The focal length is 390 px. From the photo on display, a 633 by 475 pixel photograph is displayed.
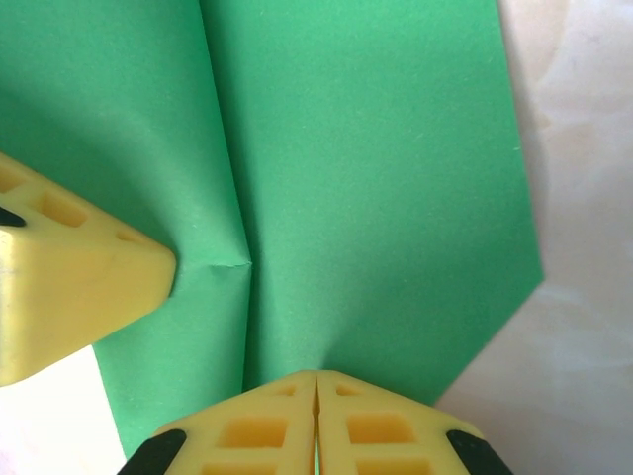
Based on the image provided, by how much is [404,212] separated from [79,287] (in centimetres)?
6.3

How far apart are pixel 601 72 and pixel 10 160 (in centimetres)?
10.8

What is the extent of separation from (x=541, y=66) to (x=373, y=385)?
0.216ft

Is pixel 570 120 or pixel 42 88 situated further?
pixel 42 88

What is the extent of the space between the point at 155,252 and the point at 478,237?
6.7 centimetres

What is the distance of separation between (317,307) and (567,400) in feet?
0.16

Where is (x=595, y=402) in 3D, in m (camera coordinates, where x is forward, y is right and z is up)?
(0.065, 0.047, -0.027)

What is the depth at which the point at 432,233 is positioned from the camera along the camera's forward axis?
0.07m

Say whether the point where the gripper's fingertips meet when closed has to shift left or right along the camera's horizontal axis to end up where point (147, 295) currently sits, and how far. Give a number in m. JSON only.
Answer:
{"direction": "left", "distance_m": 0.039}

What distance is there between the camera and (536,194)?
0.216 feet

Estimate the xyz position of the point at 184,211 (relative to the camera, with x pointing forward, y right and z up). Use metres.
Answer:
(0.089, -0.030, 0.007)

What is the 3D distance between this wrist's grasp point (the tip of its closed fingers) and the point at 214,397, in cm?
2.9

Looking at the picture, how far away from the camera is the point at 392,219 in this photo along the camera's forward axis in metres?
0.08

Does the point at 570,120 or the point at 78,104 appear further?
the point at 78,104

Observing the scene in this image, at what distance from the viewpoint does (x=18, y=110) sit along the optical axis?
0.08 meters

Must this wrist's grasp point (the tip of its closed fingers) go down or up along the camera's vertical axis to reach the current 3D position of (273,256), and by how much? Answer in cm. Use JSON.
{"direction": "up", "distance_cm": 3.2}

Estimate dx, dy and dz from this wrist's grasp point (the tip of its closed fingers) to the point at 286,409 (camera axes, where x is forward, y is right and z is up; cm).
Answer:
(-2.3, -0.6, 0.5)

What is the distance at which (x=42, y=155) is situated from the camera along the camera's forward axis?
8.6cm

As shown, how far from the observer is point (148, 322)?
9.8 cm

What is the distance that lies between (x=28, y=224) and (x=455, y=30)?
0.266 feet

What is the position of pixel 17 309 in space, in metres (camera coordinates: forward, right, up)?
(0.062, -0.048, -0.011)

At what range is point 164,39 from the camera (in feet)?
0.26

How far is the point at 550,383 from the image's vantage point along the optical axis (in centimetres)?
6.8

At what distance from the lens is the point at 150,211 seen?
0.09m
